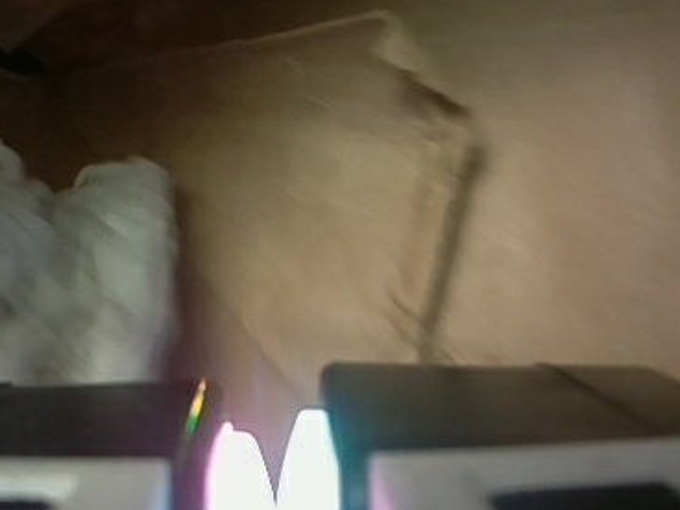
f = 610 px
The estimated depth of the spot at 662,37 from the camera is 0.102 meters.
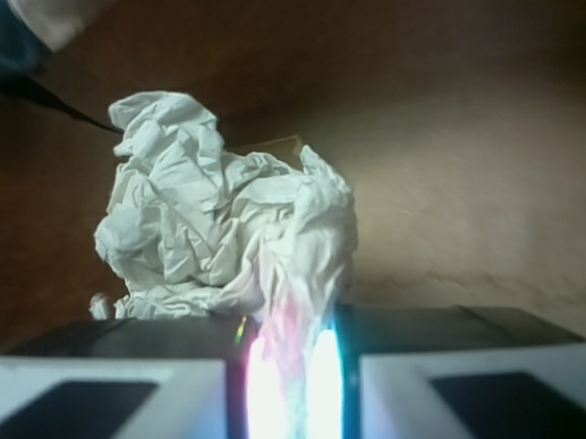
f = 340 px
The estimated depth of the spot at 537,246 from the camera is 0.114 meters.
